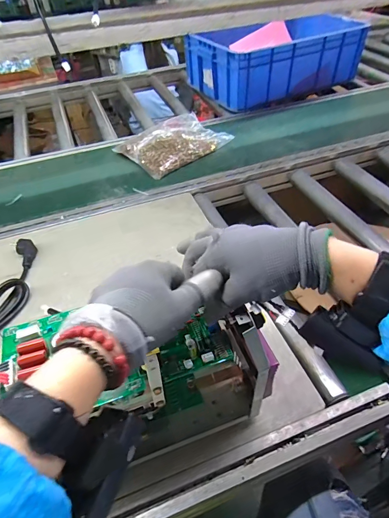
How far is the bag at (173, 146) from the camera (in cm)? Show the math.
Endpoints: (113, 150), (233, 136)
Real span ≈ 36.8 cm
Span in the image = √((233 − 113)² + (150 − 136)²) = 121 px
Focal length ≈ 340 px
Distance = focal length × real span / span in the image = 340 × 36.8 / 121 = 103.4 cm
